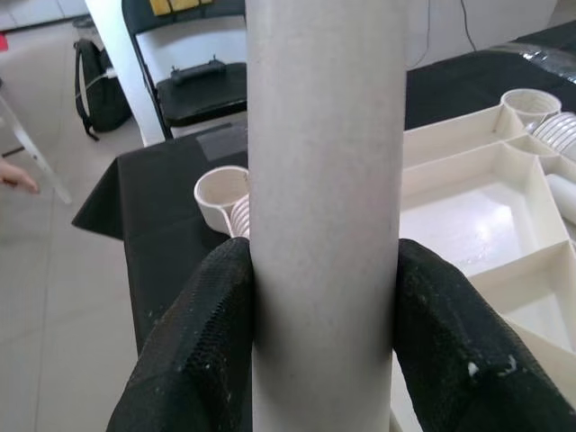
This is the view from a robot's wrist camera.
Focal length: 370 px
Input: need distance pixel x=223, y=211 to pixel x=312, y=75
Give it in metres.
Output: approximately 0.253 metres
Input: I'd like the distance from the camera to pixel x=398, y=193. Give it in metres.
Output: approximately 0.080 metres
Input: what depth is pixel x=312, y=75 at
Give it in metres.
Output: approximately 0.070 metres
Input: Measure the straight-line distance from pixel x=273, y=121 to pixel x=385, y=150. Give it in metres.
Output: approximately 0.024 metres
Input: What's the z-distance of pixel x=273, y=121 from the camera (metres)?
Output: approximately 0.074 metres
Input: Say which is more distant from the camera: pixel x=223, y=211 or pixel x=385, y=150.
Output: pixel x=223, y=211
